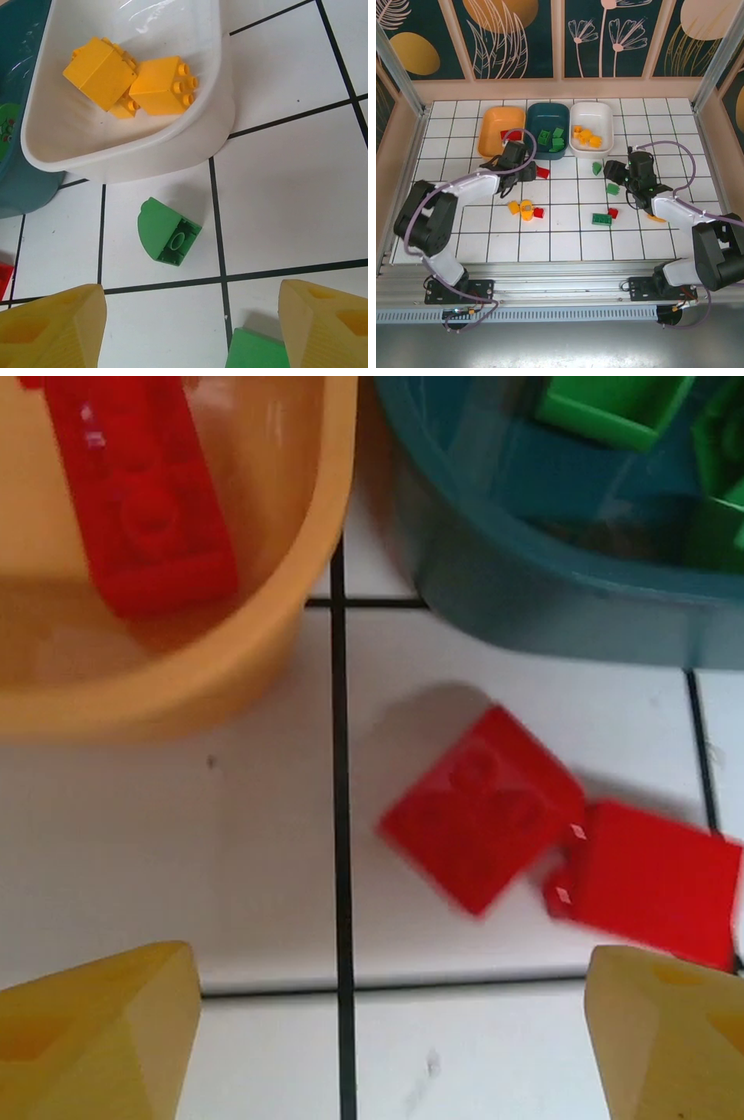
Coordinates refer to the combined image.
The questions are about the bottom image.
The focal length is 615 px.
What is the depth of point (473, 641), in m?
0.169
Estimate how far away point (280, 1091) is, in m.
0.141
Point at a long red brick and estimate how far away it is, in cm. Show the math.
Location: (138, 485)
Edge pixels: (73, 502), (204, 461)
Span in the image = sqrt((204 - 73)**2 + (502 - 461)**2) = 137 px
True span ~ 3.3 cm
Distance = focal length * true span / span in the image = 615 * 3.3 / 137 = 14.8 cm
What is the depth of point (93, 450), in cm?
14.5
